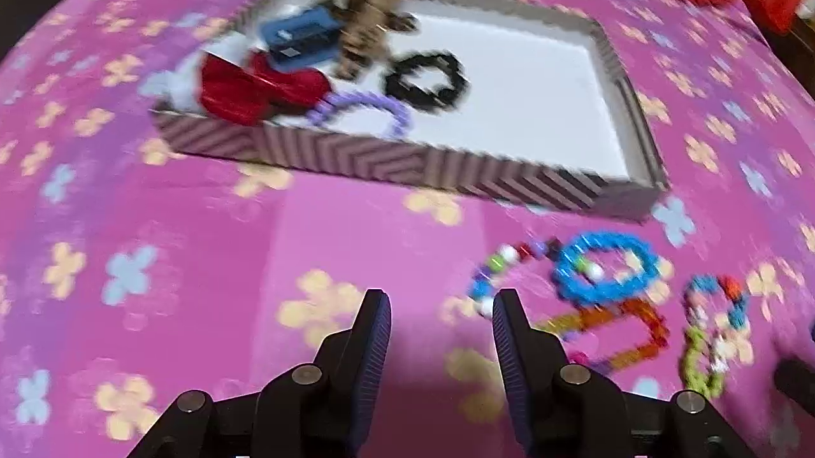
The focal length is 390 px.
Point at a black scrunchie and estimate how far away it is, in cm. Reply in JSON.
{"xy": [444, 98], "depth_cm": 27.2}
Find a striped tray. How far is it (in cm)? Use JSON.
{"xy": [625, 193], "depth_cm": 21.1}
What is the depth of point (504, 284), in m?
0.198
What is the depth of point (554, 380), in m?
0.076
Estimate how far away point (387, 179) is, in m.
0.225
